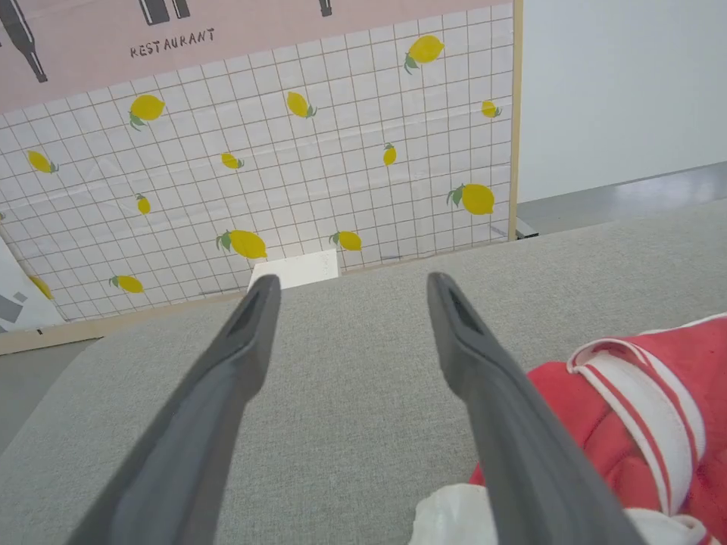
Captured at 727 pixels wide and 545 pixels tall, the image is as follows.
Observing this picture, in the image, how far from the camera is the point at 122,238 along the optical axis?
2.875 feet

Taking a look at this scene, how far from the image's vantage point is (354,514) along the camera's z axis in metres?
0.214

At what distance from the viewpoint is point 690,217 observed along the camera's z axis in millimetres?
434

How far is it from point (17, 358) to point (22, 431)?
0.997m

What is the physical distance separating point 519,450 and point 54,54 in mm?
977

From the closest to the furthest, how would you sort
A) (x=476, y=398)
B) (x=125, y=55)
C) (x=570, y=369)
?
(x=476, y=398) → (x=570, y=369) → (x=125, y=55)

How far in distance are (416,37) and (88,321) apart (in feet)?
3.652

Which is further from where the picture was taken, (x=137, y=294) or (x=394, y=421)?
(x=137, y=294)

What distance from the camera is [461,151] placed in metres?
0.867

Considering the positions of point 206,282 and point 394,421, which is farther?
point 206,282

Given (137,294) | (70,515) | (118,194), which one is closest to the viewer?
(70,515)

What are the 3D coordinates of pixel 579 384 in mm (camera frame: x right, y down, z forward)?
(116, 60, 206)

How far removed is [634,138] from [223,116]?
114.8 cm

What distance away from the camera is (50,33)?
631 mm

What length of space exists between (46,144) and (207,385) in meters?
0.988

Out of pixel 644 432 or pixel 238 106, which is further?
pixel 238 106

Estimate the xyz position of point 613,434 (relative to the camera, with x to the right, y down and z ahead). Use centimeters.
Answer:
(11.7, 7.6, 18.0)

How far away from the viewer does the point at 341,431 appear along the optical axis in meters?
0.258

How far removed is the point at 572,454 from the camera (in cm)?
6.0

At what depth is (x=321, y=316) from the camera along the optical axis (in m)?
0.375

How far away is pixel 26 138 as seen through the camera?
723 millimetres

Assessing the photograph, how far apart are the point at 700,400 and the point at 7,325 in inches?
56.54

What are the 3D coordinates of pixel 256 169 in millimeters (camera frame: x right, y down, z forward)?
(-246, -240, 827)
